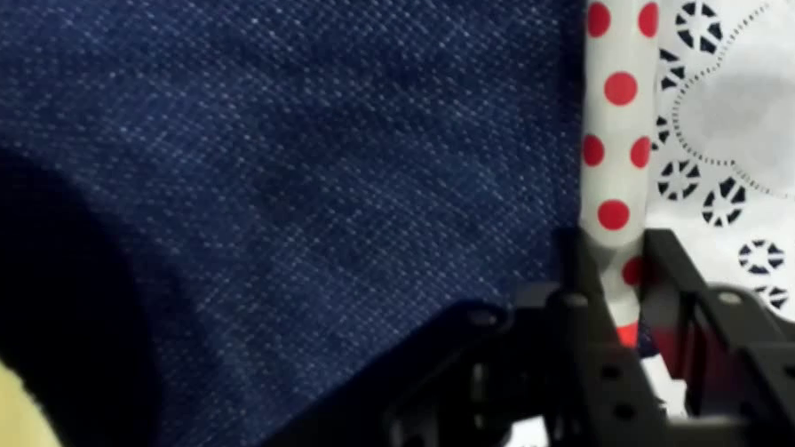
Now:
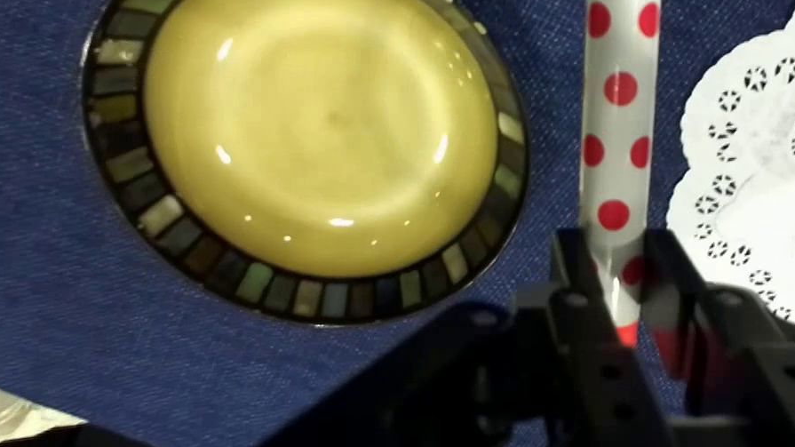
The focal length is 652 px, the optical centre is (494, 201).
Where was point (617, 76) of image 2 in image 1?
moved
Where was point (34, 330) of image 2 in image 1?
out of view
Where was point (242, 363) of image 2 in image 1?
out of view
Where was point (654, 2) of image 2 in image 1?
moved
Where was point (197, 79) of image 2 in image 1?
out of view
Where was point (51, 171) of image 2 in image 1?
out of view
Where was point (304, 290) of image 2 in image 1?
out of view
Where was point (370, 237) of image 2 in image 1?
out of view
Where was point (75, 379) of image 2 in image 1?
out of view
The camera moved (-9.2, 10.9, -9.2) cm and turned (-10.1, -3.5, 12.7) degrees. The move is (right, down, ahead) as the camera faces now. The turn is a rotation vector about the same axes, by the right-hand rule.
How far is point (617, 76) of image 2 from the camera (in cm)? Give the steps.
Same point in image 1: it moved, so can't triangulate
Estimated depth ≈ 15.7 cm
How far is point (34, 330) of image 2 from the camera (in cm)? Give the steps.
Same point in image 1: out of view, so can't triangulate
Estimated depth ≈ 41.6 cm
